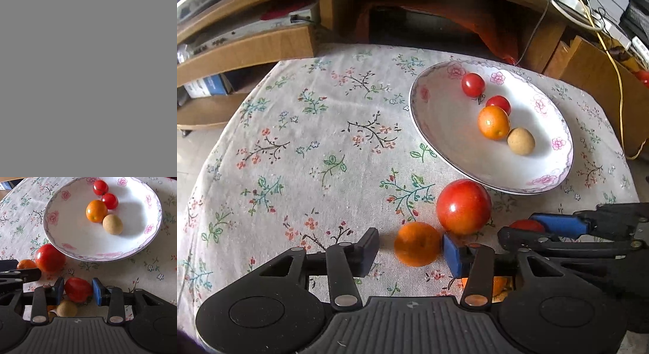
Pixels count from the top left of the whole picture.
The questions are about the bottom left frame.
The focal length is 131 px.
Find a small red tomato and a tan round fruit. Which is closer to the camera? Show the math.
Small red tomato: at (78, 289), depth ~ 12.9 cm
Tan round fruit: at (112, 224), depth ~ 16.9 cm
Comparison: 12.9 < 16.9
Closer: small red tomato
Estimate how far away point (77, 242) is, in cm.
19.2
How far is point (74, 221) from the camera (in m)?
0.215
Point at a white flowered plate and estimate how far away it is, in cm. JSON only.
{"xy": [76, 226], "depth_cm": 20.9}
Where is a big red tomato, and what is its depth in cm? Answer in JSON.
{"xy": [50, 258], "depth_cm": 16.6}
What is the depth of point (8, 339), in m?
0.039
